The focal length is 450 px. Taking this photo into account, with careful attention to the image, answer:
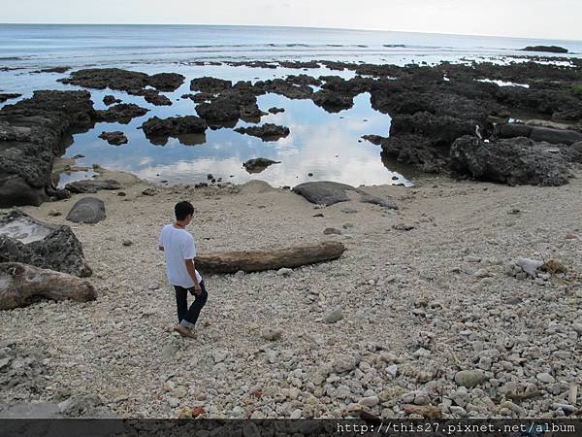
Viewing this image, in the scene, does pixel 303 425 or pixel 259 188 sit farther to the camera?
pixel 259 188

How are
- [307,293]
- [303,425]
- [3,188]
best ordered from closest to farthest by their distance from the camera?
[303,425] < [307,293] < [3,188]

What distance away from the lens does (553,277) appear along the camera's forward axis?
284 inches

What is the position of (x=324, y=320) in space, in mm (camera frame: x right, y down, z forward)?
(491, 1500, 6664)

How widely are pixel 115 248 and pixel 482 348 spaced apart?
827 cm

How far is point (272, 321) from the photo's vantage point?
6.75 meters

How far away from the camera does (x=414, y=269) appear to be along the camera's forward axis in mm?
8383

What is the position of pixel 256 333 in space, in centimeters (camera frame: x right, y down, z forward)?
(-49, 162, 641)

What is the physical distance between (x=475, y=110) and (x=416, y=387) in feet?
98.2

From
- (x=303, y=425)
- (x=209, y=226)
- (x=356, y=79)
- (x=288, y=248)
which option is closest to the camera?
(x=303, y=425)

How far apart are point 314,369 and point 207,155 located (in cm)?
1984

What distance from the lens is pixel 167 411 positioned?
4770 millimetres

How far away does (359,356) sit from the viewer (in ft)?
17.9

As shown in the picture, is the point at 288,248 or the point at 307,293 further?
the point at 288,248

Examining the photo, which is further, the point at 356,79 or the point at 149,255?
the point at 356,79

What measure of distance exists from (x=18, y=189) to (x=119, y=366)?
12378 mm

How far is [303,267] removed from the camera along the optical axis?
8930mm

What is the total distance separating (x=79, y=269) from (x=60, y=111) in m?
24.3

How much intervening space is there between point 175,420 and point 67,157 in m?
21.4

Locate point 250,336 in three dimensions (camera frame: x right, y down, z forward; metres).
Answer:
(-0.56, 1.65, 6.35)

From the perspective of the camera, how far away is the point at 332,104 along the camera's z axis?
3981 centimetres

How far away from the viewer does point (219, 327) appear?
661 centimetres

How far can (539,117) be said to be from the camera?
36.3 meters
